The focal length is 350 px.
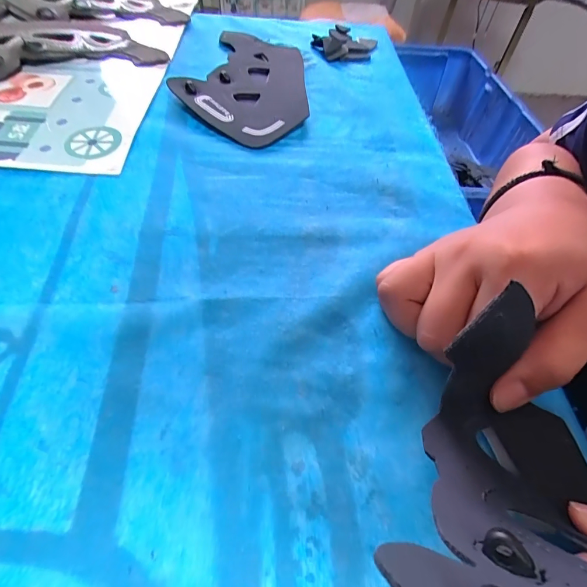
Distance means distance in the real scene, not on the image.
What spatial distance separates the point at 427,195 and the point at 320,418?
180 millimetres

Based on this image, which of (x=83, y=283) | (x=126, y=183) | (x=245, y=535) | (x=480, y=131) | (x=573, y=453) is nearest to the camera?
(x=245, y=535)

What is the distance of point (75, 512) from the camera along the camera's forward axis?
131 millimetres

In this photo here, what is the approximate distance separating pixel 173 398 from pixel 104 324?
55 millimetres

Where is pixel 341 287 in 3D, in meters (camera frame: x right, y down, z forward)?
(0.026, -0.003, 0.192)

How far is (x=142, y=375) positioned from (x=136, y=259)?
0.240ft

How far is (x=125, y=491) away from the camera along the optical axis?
13.5cm

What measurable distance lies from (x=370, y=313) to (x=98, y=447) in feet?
0.46

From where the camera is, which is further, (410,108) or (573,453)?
(410,108)

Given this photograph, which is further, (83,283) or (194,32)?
(194,32)

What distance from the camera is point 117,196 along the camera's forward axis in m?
0.23

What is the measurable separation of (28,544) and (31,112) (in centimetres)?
30.3

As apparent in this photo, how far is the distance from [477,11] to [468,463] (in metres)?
2.44

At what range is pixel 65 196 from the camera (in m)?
0.23

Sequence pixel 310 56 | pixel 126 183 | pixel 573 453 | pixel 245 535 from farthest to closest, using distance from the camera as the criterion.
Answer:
1. pixel 310 56
2. pixel 126 183
3. pixel 573 453
4. pixel 245 535

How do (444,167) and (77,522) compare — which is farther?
(444,167)

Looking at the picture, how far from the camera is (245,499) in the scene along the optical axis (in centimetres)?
13.5

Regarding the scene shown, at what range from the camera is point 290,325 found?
0.18 m

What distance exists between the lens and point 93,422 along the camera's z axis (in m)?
0.15

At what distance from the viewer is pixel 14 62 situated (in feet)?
1.03

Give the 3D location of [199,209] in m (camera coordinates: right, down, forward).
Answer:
(-0.061, -0.055, 0.229)

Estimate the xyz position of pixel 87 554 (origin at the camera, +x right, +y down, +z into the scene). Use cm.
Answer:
(-7.2, 9.1, 12.3)

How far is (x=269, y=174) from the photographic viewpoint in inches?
10.12
